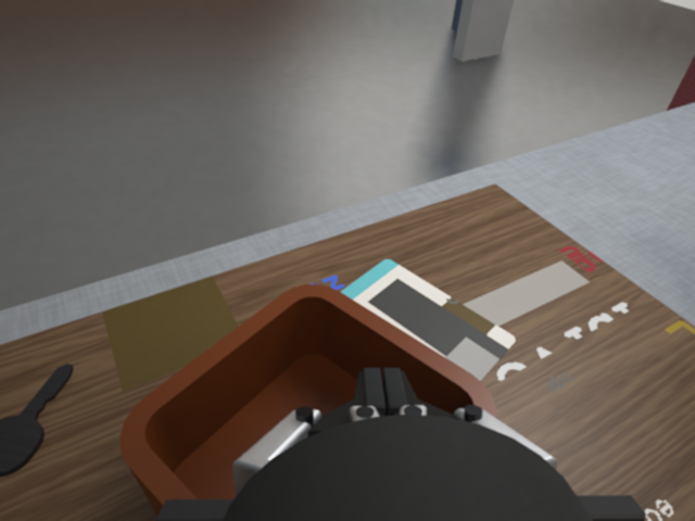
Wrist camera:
how far away is the card located at (431, 317) from the camera in this shot
I need it in cm. 25.1 cm or so.
Of the point at (450, 304) and the point at (282, 182), which has the smaller depth? The point at (450, 304) is the nearer one.
Is the tray located at (270, 383) at less than 30 cm from the camera? Yes.
Depth of the key located at (26, 426) from the viewer in cm? About 19.5 cm.
